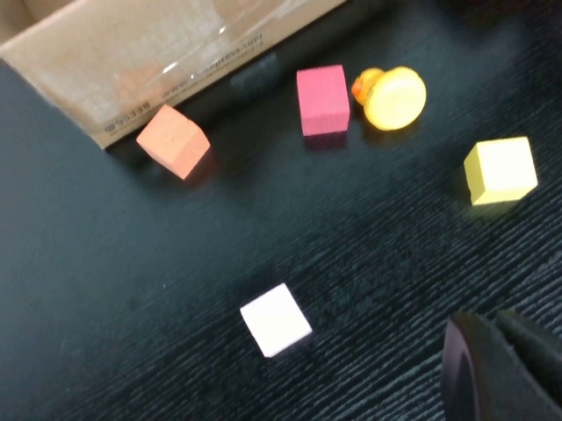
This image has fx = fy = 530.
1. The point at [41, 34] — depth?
Roughly 30.2 cm
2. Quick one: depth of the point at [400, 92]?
Roughly 39.3 cm
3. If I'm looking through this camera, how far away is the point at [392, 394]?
Roughly 37.0 cm
